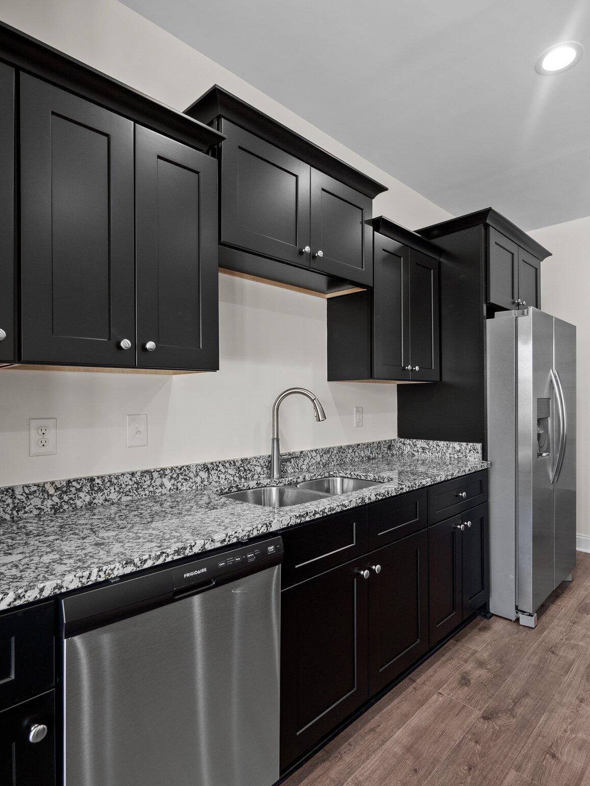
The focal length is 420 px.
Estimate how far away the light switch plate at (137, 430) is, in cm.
164.0
